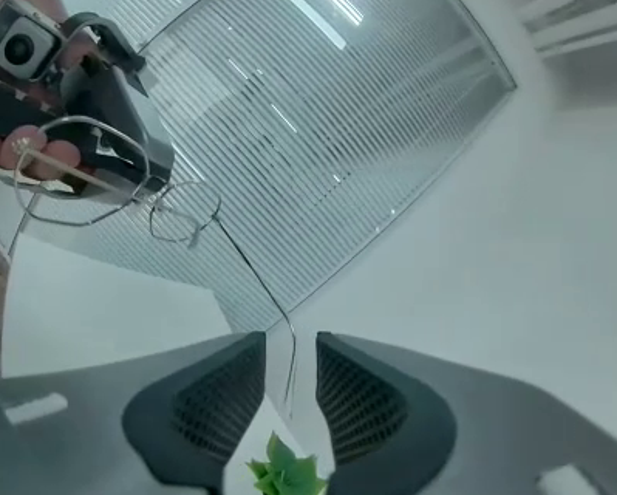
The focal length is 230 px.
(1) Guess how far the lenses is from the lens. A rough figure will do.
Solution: 71 cm.
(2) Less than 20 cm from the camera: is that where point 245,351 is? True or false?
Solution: True.
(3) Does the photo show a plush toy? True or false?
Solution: False.
